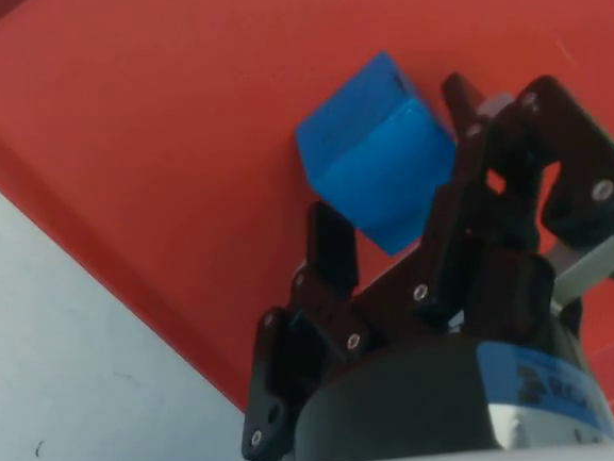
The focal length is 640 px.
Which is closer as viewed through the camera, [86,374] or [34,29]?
[34,29]

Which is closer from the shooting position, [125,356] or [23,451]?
[125,356]

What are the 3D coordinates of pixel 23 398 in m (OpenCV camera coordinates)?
(-0.154, 0.091, 0.352)

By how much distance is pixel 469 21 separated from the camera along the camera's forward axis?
25.9cm

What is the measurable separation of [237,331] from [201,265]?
48 mm

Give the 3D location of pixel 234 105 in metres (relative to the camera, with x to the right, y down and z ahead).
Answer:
(-0.030, -0.051, 0.267)

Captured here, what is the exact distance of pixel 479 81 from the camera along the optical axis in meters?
0.274

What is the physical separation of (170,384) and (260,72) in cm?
18.7

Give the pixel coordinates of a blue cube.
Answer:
[358,141]

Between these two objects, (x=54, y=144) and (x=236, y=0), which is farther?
(x=54, y=144)

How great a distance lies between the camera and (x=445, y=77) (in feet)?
0.890

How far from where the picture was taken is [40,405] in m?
0.356

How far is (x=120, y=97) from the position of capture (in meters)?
0.259

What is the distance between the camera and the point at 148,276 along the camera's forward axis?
312 mm

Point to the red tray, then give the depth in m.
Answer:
[153, 129], 0.269 m

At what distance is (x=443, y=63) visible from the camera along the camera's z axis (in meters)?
0.268

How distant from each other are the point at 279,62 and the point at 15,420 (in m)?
0.250

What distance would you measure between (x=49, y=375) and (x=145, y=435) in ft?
0.233

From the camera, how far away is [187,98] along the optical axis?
0.263m
